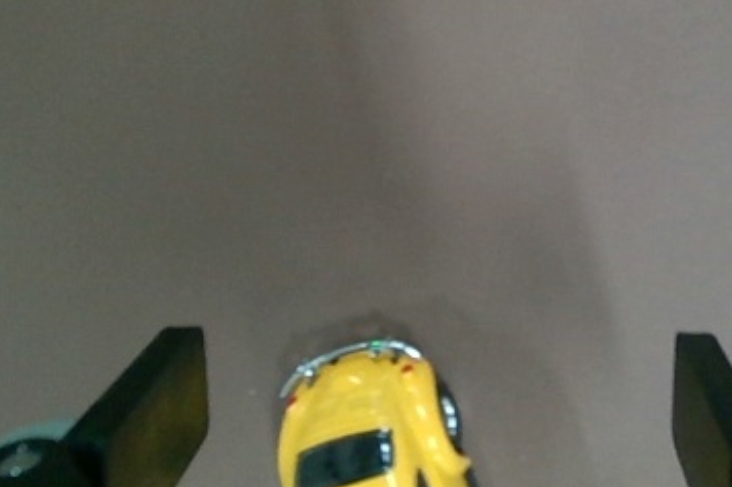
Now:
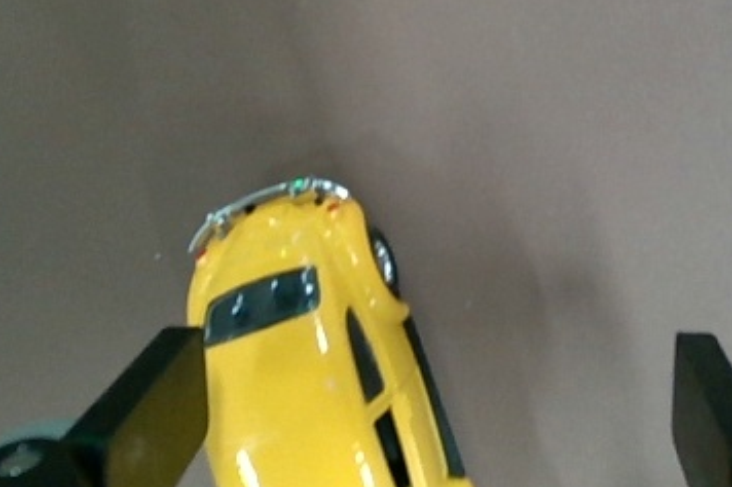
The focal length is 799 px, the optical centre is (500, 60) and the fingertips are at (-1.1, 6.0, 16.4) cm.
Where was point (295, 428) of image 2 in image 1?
out of view
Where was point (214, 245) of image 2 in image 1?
[303, 393]
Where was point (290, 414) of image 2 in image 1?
out of view
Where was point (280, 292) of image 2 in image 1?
[360, 452]
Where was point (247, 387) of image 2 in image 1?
out of view
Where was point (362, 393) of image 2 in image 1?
out of view
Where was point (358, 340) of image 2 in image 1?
out of view
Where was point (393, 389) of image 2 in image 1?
out of view
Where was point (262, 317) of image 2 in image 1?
[344, 474]
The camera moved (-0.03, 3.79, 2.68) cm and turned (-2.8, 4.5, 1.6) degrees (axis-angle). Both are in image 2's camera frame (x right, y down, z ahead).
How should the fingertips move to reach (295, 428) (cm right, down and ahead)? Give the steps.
In image 1: out of view, so can't triangulate
Depth by eye ~ 15.8 cm
Right of the camera = (x - centre x) * depth / focal length = (295 - 500) * 15.8 / 799 = -4.1 cm
Down from the camera = (y - centre y) * depth / focal length = (428 - 60) * 15.8 / 799 = 7.3 cm
From the fingertips = (right, down, depth) - fingertips = (-4.1, 7.3, 15.8) - (-1.1, 6.0, 16.4) = (-3.0, 1.3, -0.6) cm
Would the fingertips close on that exact spot? maybe
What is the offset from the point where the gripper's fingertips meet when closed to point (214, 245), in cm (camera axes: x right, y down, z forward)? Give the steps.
In image 1: (303, 393)
Lens distortion: small
Corrected for the turn = (303, 393) rotated by (2.8, -4.5, -1.6) degrees = (248, 361)
Disparity in y = 361 - 245 = 116 px
Pixels from centre = 361 - 60 = 301 px
Depth = (focal length * move down - pixels from centre * move ahead) / disparity = (799 * 3.79 - 301 * 2.68) / 116 = (3028.21 - 806.68) / 116 = 2221.53 / 116 = 19.2 cm
Right of the camera = (x - centre x) * depth / focal length = (214 - 500) * 19.2 / 799 = -6.9 cm
Down from the camera = (y - centre y) * depth / focal length = (245 - 60) * 19.2 / 799 = 4.4 cm
From the fingertips = (right, down, depth) - fingertips = (-6.9, 4.4, 19.2) - (-1.1, 6.0, 16.4) = (-5.8, -1.6, 2.8) cm
Would the fingertips close on that exact spot? no
